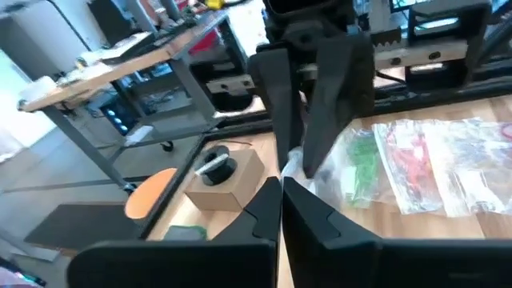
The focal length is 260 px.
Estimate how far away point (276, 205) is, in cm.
7.7
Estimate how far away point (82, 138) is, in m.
1.902
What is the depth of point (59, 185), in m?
3.133
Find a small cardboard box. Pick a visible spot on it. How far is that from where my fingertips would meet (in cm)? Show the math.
Where the fingertips would meet: pixel (281, 191), depth ~ 11.0 cm
Small cardboard box: pixel (226, 196), depth ~ 41.9 cm
Ahead = object depth - fingertip depth = 41.9 - 11.0 = 30.9 cm
Right of the fingertips ~ -6.0 cm
Down from the fingertips ~ 6.2 cm
Straight-line distance = sqrt(ahead**2 + right**2 + down**2) = sqrt(30.9**2 + (-6.0)**2 + 6.2**2) = 32.1 cm
